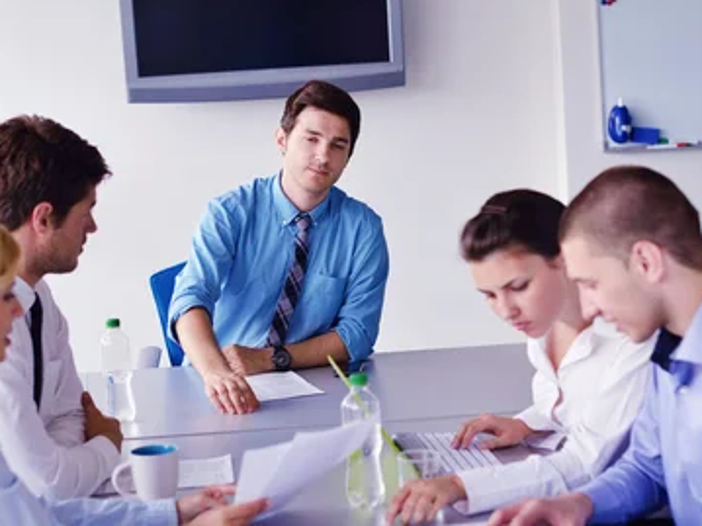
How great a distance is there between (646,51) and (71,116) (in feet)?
7.39

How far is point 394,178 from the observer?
535 centimetres

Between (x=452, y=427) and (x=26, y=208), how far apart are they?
0.98 m

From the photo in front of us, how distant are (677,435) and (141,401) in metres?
1.50

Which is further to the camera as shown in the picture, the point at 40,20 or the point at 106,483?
the point at 40,20

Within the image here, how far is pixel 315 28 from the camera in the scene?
17.0ft

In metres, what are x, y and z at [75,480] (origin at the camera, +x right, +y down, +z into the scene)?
(-0.50, 0.39, 2.40)

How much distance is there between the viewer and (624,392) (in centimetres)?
243

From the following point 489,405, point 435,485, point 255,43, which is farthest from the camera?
point 255,43

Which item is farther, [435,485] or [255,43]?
[255,43]

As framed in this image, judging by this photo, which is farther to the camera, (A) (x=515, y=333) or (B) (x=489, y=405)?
(A) (x=515, y=333)

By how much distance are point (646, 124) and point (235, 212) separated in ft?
7.22

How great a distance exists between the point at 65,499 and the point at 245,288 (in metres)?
1.52

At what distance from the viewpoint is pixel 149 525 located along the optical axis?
219 centimetres

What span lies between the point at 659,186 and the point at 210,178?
3.47m

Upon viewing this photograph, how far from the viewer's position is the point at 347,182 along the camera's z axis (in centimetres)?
532

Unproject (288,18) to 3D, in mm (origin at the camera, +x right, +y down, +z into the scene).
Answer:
(-240, -935, 5160)

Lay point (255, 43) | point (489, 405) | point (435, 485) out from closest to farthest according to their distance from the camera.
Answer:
point (435, 485), point (489, 405), point (255, 43)

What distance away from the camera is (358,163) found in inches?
209

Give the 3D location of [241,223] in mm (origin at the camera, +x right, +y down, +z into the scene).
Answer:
(-307, -110, 3772)

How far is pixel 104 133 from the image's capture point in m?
5.22

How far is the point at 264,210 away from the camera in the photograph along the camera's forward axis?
3.80 m

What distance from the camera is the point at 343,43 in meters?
5.18
